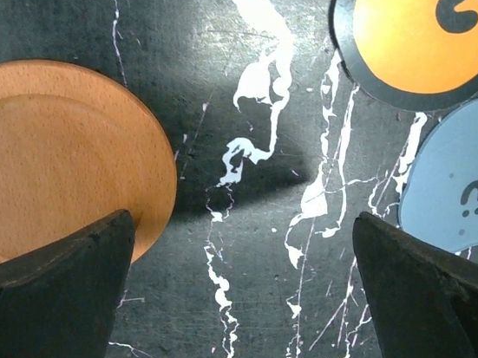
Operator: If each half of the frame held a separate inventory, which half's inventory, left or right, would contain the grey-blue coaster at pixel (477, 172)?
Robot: right
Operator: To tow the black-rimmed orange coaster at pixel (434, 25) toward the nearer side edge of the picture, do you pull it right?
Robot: yes
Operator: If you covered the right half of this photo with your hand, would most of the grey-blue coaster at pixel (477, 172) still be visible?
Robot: no
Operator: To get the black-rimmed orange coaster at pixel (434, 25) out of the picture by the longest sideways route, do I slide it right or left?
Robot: left
